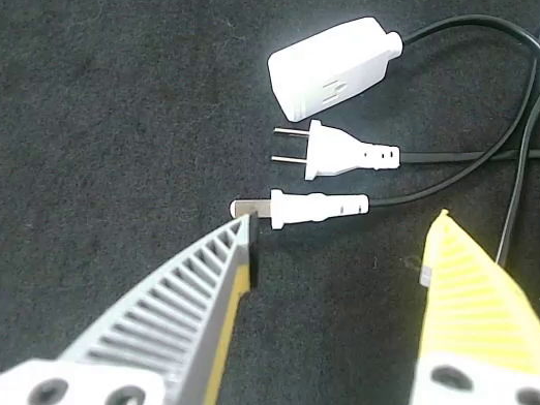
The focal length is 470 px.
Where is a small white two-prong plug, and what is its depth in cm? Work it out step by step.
Pixel: (334, 153)
Opposite edges: (331, 127), (338, 174)
Span in pixels = sqrt((338 - 331)^2 + (174 - 127)^2) = 48 px
Actual span: about 2.0 cm
Distance = focal length * actual span / span in pixels = 470 * 2.0 / 48 = 19.6 cm
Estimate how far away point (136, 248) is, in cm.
19.3
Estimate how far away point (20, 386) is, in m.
0.070
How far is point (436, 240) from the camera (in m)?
0.118
